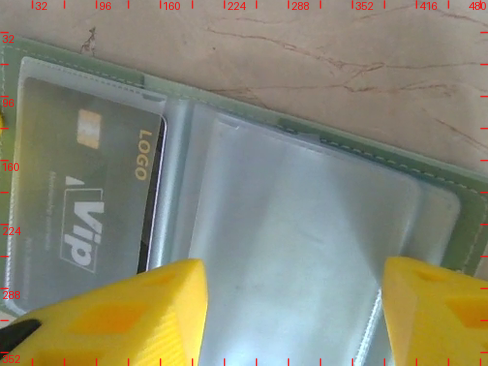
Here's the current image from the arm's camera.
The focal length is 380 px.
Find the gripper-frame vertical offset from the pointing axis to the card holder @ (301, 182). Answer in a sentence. Measured in the wrist cam image, the card holder @ (301, 182)'s vertical distance from the end effector's aim line is 0.014 m up.
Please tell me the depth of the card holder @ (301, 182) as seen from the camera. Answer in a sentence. In camera coordinates, the card holder @ (301, 182) has a depth of 0.106 m.
